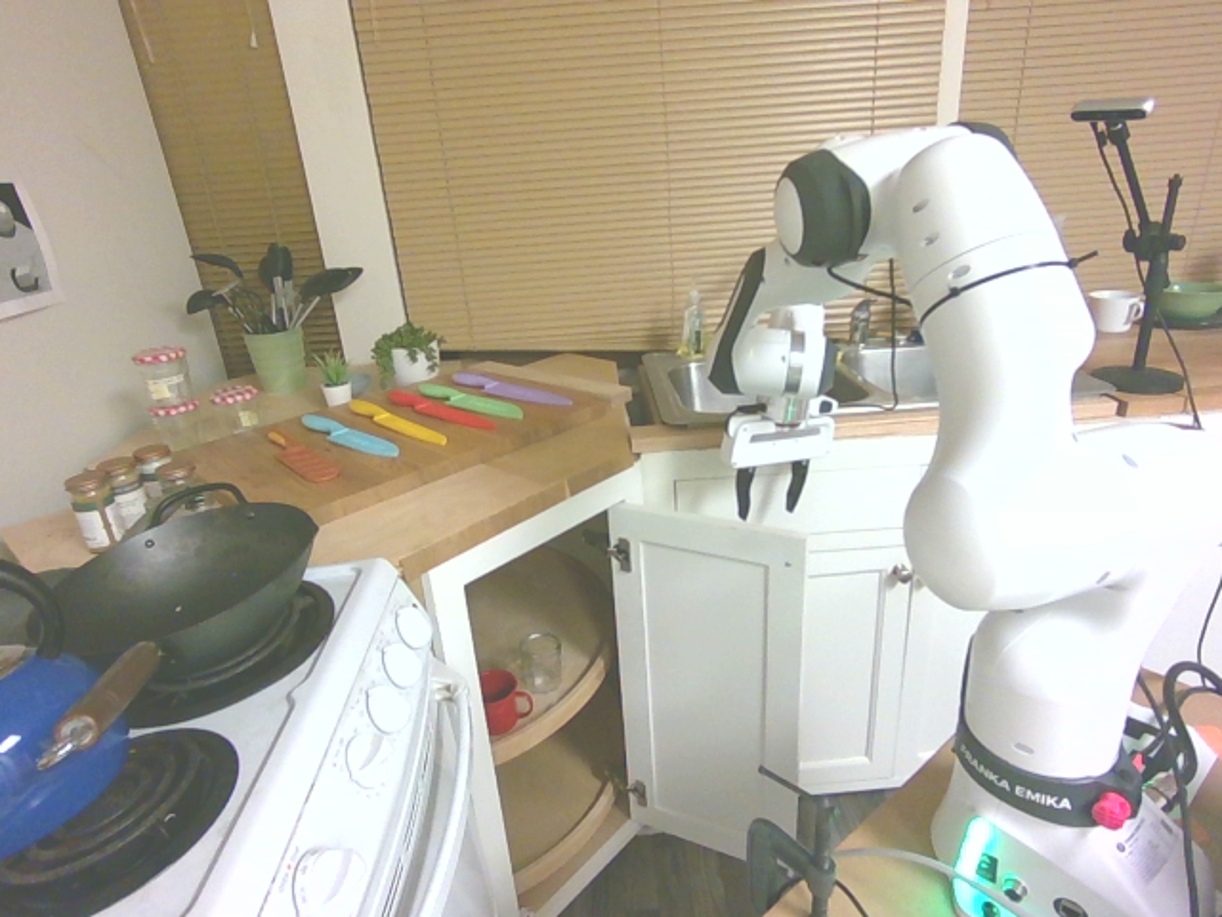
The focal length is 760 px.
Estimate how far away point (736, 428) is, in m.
1.148
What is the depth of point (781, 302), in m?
0.907
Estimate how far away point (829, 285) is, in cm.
85.2
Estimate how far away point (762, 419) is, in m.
1.160
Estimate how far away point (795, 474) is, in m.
1.242
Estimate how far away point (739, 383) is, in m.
1.051
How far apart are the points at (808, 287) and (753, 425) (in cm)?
32.2
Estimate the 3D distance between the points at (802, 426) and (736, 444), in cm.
12.6
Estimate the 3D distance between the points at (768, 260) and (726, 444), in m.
0.345
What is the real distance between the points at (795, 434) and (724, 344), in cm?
26.0
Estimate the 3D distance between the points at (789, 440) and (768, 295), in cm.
34.7
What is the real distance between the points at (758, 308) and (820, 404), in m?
0.296
